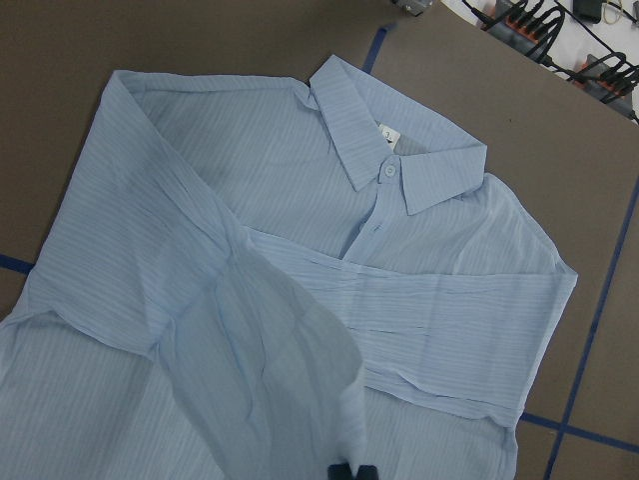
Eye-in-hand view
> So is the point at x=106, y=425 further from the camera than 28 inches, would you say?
No.
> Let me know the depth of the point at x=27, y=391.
15.4 inches.
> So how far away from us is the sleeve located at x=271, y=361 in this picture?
9.5 inches.
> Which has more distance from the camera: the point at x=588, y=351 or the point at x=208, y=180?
The point at x=588, y=351.
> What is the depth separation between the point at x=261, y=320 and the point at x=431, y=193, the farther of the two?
8.9 inches.
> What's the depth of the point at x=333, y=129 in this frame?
18.5 inches.
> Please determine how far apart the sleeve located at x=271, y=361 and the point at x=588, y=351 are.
20.0 inches.
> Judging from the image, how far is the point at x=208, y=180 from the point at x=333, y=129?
5.4 inches.
